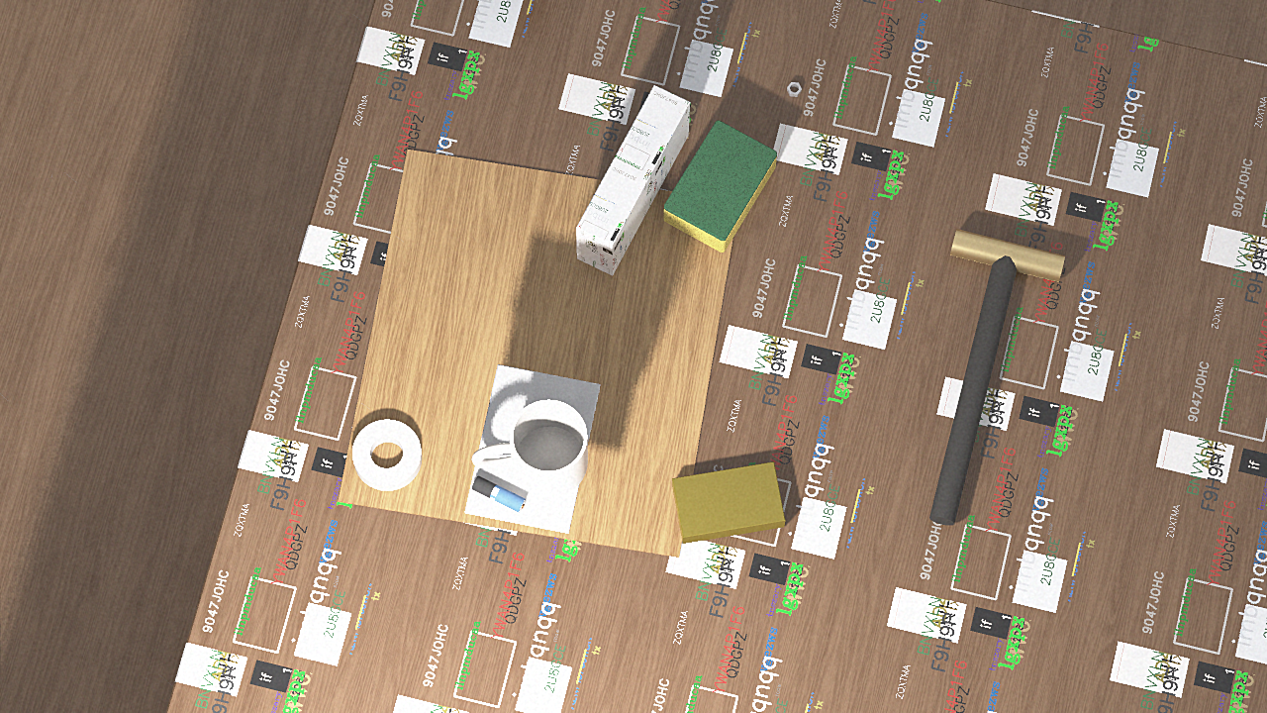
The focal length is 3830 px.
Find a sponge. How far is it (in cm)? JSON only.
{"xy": [720, 186], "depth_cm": 376.4}
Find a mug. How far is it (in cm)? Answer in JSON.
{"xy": [542, 449], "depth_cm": 356.3}
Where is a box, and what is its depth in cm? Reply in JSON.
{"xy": [633, 180], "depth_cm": 370.9}
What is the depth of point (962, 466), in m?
3.699
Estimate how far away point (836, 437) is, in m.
3.732
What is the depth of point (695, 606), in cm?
368.0
